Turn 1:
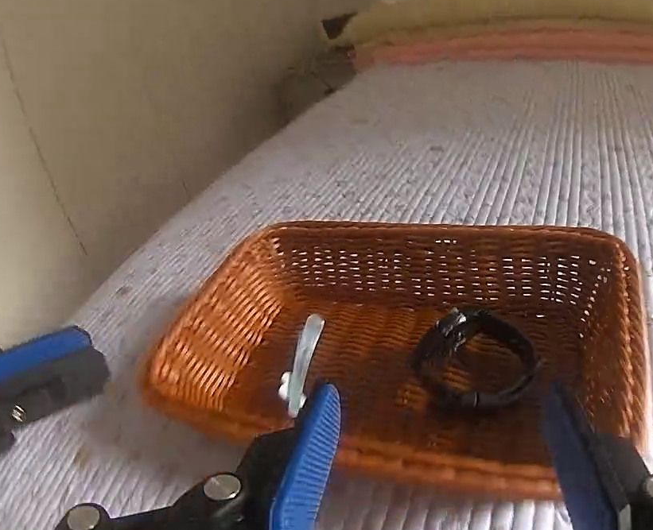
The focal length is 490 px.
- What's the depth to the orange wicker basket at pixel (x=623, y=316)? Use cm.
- around 21.7 centimetres
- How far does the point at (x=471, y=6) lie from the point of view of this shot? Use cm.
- around 93.5 centimetres
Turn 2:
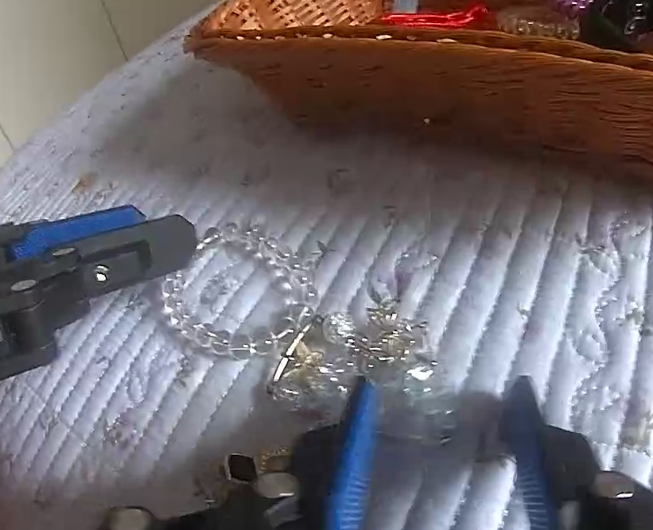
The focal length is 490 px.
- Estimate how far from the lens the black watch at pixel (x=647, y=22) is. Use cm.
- around 15.7 centimetres
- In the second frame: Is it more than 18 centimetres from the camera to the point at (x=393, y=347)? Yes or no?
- no
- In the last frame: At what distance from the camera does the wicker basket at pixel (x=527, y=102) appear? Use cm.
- around 14.2 centimetres
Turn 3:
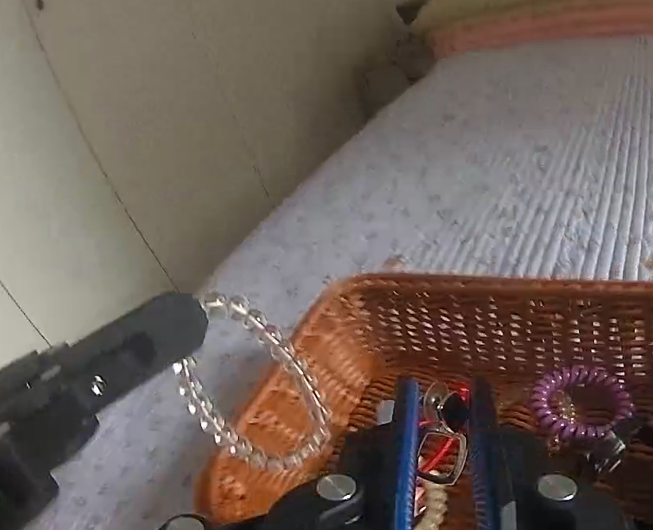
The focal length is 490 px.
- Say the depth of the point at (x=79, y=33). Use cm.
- around 95.7 centimetres
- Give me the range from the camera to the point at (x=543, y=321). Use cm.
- around 24.2 centimetres
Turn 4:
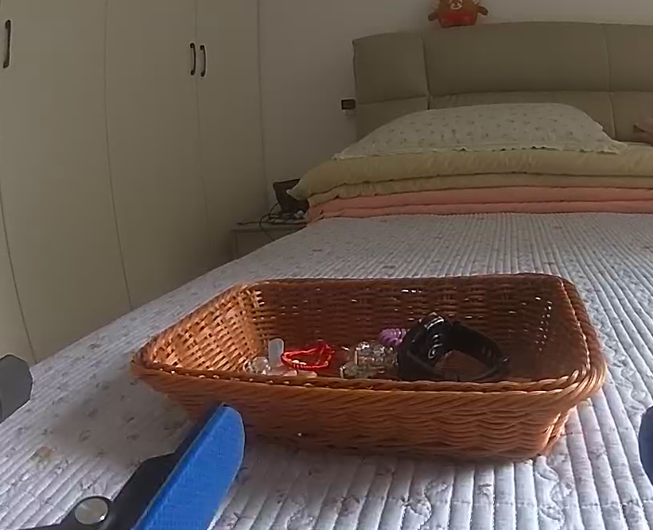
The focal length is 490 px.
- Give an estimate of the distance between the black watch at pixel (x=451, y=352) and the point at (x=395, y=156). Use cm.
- around 93.9 centimetres
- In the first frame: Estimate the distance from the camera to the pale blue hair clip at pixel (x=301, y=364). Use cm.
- around 31.5 centimetres
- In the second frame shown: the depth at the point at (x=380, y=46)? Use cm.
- around 14.3 centimetres
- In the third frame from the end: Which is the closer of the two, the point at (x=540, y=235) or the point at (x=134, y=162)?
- the point at (x=540, y=235)
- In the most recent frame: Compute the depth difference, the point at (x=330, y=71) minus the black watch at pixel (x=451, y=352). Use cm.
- around 165.5 centimetres
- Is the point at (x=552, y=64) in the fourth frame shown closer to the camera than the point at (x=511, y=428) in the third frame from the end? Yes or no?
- no
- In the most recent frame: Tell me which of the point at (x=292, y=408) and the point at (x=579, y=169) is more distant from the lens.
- the point at (x=579, y=169)
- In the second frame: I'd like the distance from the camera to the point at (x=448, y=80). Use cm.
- around 14.9 centimetres
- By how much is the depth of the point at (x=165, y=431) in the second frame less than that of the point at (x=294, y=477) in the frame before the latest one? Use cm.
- 12.0 centimetres
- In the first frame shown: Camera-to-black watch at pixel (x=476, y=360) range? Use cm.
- around 28.8 centimetres
